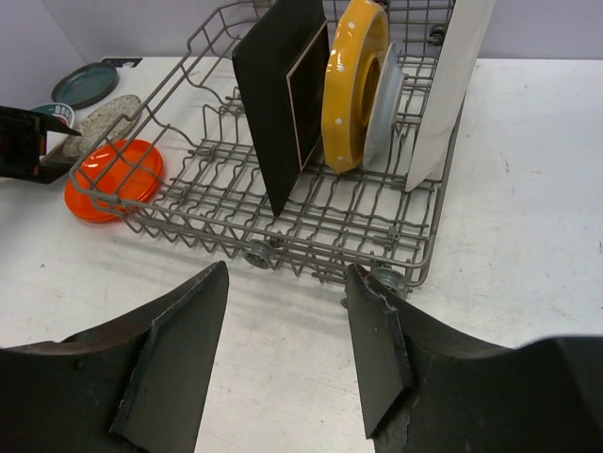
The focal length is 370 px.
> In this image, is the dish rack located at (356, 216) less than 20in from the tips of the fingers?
yes
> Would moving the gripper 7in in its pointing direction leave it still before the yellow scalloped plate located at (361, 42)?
yes
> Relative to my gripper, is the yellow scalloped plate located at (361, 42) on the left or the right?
right
